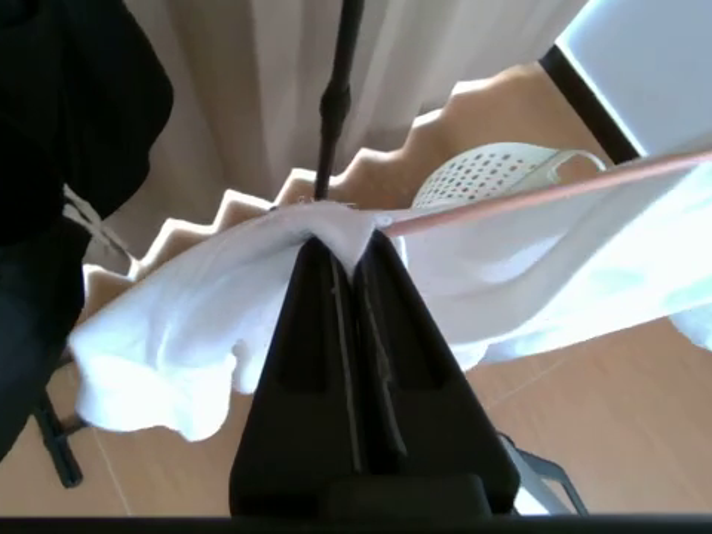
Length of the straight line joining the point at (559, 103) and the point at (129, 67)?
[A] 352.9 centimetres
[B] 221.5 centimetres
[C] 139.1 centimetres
C
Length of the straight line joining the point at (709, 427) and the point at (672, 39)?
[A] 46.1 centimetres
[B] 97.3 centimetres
B
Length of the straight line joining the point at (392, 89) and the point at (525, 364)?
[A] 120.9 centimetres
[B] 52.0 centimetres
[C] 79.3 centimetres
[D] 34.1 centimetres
C
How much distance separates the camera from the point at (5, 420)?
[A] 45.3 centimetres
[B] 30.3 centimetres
A
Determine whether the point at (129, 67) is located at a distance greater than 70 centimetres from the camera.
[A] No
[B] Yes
A
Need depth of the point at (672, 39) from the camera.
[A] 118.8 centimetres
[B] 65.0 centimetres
A
